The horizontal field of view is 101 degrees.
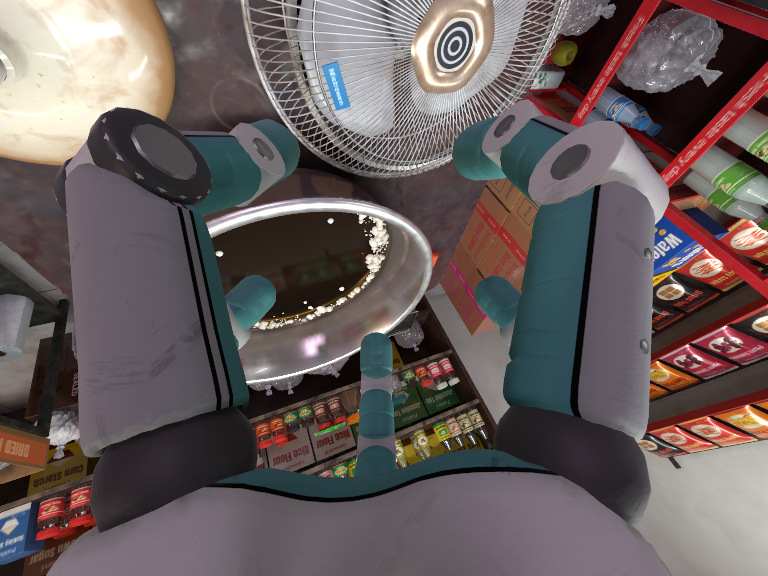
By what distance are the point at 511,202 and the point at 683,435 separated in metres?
1.432

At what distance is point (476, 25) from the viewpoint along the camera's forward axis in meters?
0.353

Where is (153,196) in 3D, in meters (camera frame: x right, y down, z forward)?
(-0.037, -0.015, 0.050)

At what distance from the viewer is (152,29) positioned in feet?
1.116

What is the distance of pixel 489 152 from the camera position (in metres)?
0.087

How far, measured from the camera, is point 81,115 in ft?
1.171

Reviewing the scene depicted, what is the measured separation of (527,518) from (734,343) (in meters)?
1.923

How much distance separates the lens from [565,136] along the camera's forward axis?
6.3 cm

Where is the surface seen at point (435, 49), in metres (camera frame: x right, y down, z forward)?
(0.058, -0.269, 0.358)

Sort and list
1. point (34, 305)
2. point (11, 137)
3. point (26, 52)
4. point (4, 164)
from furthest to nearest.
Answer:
point (34, 305), point (4, 164), point (11, 137), point (26, 52)

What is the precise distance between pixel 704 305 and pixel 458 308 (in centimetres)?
119.8

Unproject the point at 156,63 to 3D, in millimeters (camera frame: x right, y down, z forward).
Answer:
(-258, -254, 359)

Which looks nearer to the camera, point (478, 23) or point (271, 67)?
point (478, 23)

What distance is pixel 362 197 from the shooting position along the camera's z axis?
555mm

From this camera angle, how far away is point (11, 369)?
173.3cm

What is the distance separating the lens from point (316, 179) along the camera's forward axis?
523mm

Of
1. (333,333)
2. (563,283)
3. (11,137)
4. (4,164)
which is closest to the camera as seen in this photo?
(563,283)

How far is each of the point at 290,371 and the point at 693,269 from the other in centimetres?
167.9

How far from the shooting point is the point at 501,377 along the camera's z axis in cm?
263.8

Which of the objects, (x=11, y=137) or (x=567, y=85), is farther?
(x=567, y=85)

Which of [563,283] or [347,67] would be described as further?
[347,67]

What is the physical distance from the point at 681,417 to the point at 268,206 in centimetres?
205.6

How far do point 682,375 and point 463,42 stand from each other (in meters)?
1.944
